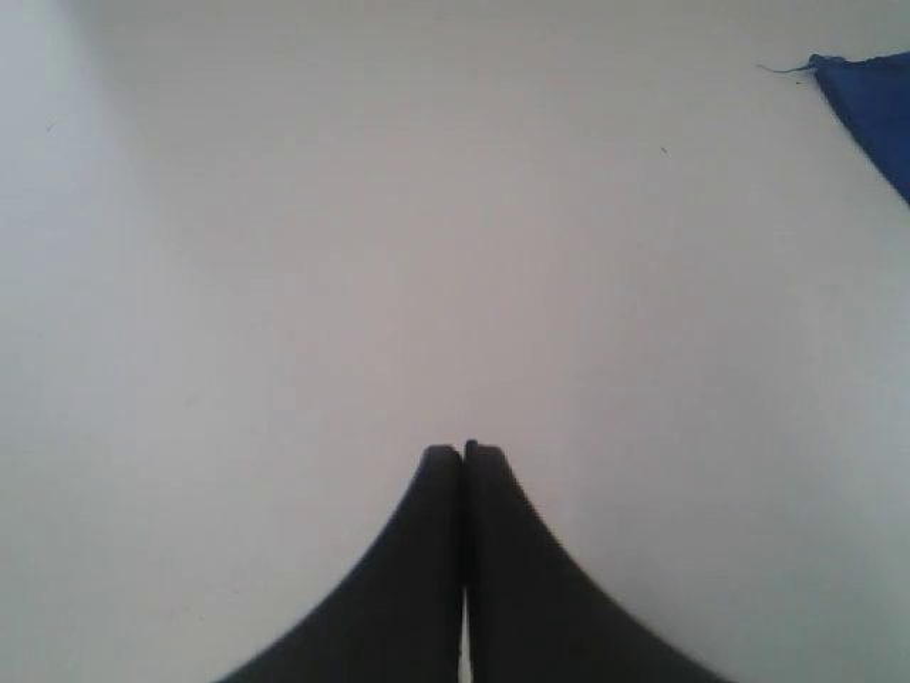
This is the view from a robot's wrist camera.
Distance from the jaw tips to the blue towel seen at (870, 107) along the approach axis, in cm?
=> Around 30.6 centimeters forward.
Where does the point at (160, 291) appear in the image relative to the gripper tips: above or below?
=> The point at (160, 291) appears above the gripper tips in the image.
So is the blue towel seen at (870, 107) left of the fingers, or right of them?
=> Looks like right.
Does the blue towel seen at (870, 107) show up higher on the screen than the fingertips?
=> Yes.
